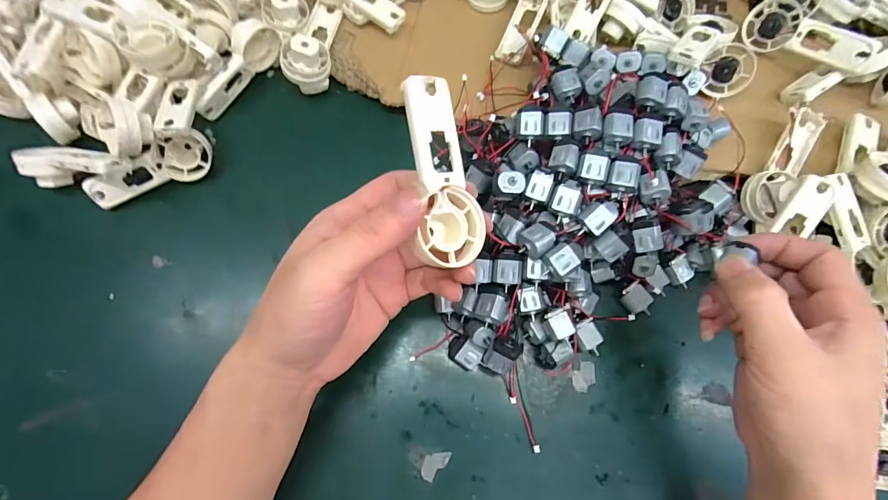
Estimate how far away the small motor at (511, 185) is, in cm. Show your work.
Edge pixels: (493, 185), (526, 185)
Real size ≈ 2.3 cm
Apparent size = 526 - 493 = 33 px
Focal length ≈ 430 px
Depth = focal length * real size / apparent size = 430 * 2.3 / 33 = 30.0 cm
